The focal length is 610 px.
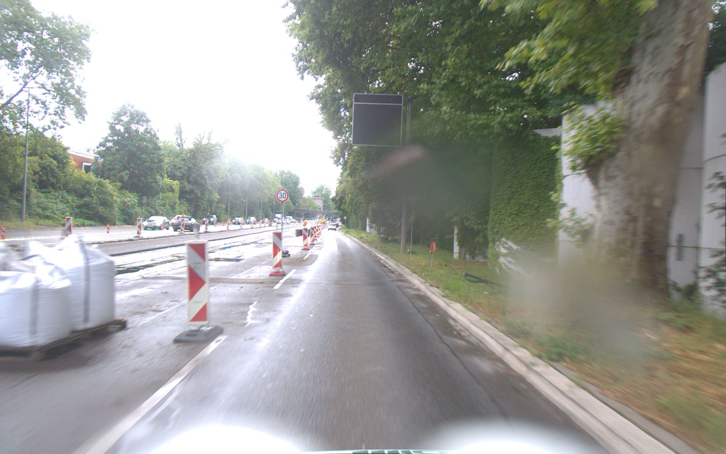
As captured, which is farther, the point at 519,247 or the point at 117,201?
the point at 117,201

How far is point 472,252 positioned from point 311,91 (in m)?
17.2

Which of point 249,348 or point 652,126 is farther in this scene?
point 652,126

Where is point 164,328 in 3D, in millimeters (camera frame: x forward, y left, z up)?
(8709, 2913, -1423)

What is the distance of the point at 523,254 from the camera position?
17.8m

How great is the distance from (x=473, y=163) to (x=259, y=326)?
567 inches

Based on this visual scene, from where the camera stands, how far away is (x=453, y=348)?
7.68 m

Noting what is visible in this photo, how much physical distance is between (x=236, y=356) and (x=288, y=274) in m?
11.5

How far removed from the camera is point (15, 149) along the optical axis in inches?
1909

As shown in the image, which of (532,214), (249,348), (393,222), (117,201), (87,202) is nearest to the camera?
(249,348)

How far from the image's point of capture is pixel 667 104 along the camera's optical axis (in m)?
8.66

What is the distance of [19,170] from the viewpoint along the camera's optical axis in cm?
4782

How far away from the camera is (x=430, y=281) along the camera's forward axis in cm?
1517

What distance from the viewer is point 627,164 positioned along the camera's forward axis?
8.38m

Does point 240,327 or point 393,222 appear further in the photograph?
point 393,222

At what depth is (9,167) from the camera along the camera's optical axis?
47.5m

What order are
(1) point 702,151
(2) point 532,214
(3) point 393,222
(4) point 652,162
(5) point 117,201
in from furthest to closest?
(5) point 117,201, (3) point 393,222, (2) point 532,214, (1) point 702,151, (4) point 652,162

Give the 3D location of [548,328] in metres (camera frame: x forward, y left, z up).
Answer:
(7.28, -2.14, -1.20)

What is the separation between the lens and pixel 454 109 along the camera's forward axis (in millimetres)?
21463

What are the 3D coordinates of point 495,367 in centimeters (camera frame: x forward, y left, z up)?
(685, -142, -154)

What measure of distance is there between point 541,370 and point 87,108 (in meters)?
42.3

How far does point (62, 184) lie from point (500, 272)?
55.5m

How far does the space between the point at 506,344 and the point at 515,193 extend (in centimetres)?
1140
